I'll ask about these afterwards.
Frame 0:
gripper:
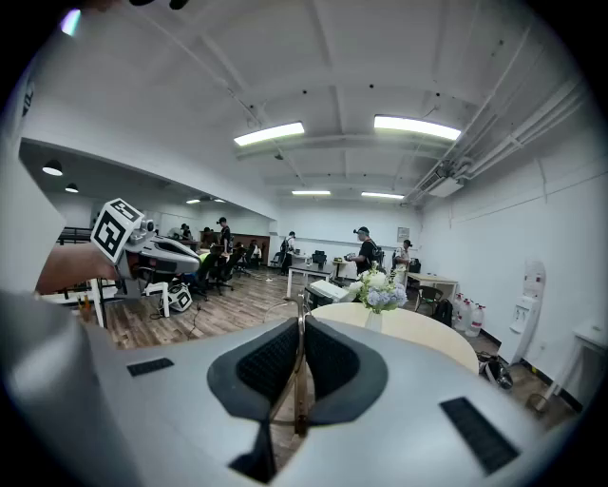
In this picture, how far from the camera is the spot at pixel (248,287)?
Looks like 308 centimeters.
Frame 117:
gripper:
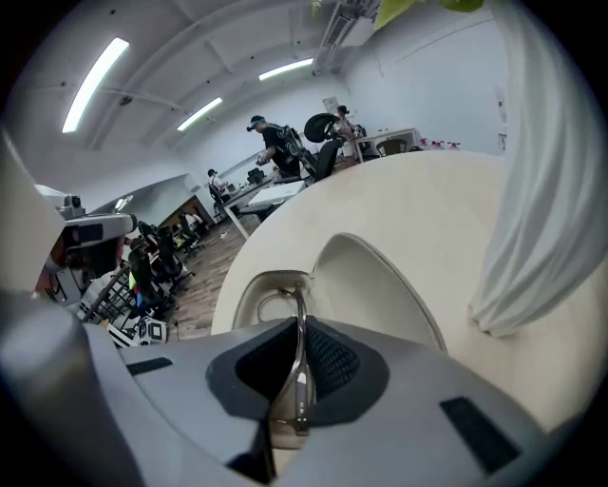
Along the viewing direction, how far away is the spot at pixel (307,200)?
48 centimeters from the camera.
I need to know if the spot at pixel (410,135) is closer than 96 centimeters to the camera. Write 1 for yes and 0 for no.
0
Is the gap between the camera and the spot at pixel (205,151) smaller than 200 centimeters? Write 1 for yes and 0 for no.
0
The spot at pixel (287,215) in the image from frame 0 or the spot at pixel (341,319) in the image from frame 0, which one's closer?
the spot at pixel (341,319) in the image from frame 0
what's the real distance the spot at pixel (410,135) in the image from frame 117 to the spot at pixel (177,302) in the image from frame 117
Straight line: 487 centimeters.
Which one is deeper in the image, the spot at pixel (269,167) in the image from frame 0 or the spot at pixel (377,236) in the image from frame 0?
It's the spot at pixel (377,236) in the image from frame 0.
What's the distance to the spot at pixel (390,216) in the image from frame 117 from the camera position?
Close to 24 centimeters.
